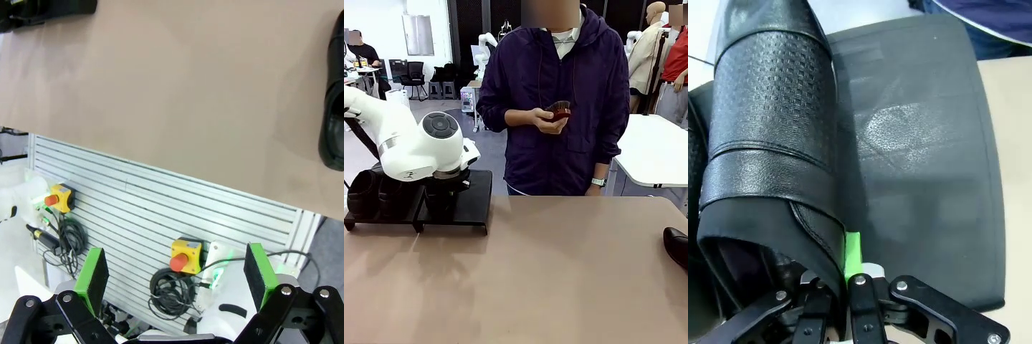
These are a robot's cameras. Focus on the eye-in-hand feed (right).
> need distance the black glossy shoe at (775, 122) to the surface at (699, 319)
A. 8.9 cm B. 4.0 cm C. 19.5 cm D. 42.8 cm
C.
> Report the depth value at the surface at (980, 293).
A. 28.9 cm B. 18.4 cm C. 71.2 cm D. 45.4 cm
B.
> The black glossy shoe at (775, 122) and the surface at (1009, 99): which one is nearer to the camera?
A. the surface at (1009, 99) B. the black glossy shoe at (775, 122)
B.
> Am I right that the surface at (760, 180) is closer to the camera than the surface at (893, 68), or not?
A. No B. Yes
B.
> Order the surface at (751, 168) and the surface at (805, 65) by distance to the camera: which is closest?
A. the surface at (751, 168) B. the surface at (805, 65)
A.
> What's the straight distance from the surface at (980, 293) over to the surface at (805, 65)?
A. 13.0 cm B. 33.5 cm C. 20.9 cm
C.
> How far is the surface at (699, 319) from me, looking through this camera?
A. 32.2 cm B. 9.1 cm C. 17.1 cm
C.
